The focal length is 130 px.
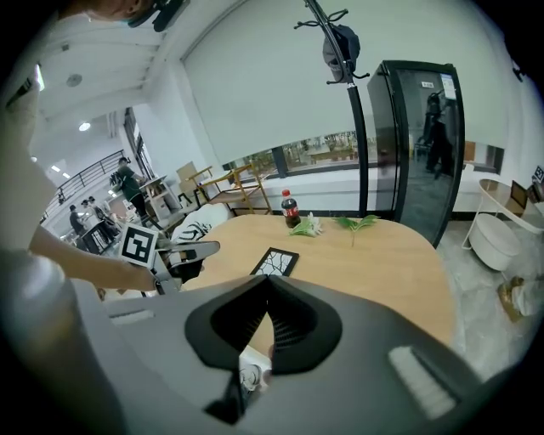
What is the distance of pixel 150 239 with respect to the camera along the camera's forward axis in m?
0.170

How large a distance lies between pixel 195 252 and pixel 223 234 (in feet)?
1.493

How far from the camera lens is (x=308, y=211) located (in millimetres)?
1275

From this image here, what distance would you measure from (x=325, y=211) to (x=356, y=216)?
293 millimetres

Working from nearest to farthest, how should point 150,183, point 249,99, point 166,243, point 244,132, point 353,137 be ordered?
1. point 166,243
2. point 353,137
3. point 249,99
4. point 244,132
5. point 150,183

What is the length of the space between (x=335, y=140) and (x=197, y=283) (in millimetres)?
1446

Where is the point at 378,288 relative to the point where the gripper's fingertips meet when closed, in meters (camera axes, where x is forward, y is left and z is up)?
(0.115, -0.266, -0.128)

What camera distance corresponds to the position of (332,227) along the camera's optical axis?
1.496 feet

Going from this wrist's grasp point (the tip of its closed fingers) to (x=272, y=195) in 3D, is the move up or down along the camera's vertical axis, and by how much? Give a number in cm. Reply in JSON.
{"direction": "up", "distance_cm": 22.3}

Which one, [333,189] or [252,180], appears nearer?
[333,189]

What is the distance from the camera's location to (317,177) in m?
1.170

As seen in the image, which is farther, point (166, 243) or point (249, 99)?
point (249, 99)

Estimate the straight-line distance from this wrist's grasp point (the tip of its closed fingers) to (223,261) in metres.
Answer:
0.442

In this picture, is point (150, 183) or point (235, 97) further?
point (150, 183)

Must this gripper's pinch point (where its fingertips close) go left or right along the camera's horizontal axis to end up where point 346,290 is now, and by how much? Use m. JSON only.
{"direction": "right", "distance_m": 0.194}

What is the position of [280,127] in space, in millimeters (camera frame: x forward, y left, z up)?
(1110, -110, 807)

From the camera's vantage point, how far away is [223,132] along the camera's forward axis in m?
1.425

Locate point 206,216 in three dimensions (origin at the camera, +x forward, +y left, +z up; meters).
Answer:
(1.208, 0.622, -0.045)

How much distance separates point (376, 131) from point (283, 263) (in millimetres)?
999

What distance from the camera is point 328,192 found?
3.475 feet

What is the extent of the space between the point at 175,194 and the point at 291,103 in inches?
102.10

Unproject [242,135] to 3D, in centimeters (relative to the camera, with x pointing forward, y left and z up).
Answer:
(133.4, 29.7, 87.1)

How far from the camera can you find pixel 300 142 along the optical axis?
47.63 inches

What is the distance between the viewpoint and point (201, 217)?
1246 mm

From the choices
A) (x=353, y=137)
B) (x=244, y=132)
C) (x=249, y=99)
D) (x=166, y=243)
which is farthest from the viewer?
(x=244, y=132)

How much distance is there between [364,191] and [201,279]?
903 mm

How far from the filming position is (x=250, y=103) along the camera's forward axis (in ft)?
3.534
